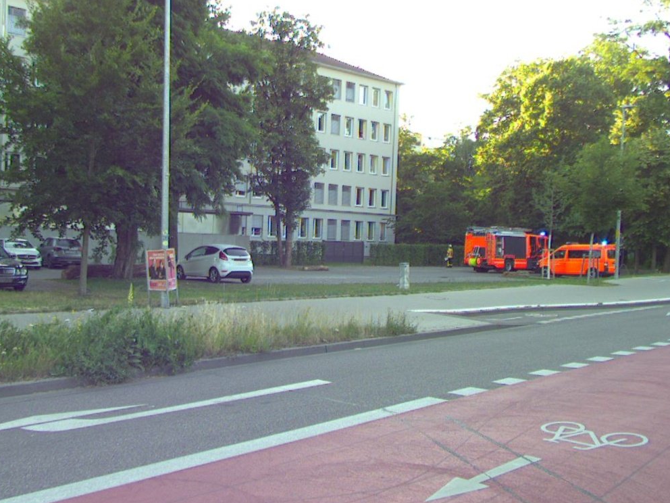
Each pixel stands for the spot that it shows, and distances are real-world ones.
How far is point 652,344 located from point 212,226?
112 feet

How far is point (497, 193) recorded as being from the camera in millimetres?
74210

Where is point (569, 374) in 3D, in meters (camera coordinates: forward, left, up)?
(9.21, -2.90, -1.51)

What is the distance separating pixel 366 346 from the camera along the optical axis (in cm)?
1126

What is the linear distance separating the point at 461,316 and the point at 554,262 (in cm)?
2920

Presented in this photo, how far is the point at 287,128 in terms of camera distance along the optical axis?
41856 mm

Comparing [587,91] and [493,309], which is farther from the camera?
[587,91]

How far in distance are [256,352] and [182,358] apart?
1342 millimetres

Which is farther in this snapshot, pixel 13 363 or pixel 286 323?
pixel 286 323

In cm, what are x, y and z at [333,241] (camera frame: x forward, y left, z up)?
(5221, 23, 79)

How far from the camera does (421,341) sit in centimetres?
1211

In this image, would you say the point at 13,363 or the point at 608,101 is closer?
the point at 13,363

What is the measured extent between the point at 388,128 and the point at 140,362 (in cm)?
6386

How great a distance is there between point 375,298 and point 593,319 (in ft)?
17.0

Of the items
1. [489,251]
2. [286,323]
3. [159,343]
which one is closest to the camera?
[159,343]

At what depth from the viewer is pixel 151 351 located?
827cm

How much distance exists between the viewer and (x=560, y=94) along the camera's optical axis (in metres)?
59.7

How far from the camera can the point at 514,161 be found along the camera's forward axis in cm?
6948

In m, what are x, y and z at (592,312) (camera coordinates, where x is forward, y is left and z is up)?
(19.43, -6.70, -1.55)

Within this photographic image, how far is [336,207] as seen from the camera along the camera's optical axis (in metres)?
64.8

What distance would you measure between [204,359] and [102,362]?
5.30ft

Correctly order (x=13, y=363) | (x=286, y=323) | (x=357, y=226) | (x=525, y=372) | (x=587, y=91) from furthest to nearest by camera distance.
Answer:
1. (x=357, y=226)
2. (x=587, y=91)
3. (x=286, y=323)
4. (x=525, y=372)
5. (x=13, y=363)

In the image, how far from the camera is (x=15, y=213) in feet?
54.6
